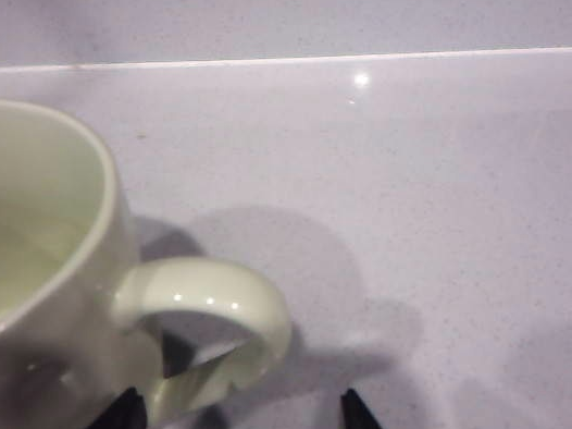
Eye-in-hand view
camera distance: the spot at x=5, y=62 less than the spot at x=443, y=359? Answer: No
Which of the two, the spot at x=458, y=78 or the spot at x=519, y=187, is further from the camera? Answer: The spot at x=458, y=78
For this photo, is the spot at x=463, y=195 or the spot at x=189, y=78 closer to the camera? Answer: The spot at x=463, y=195
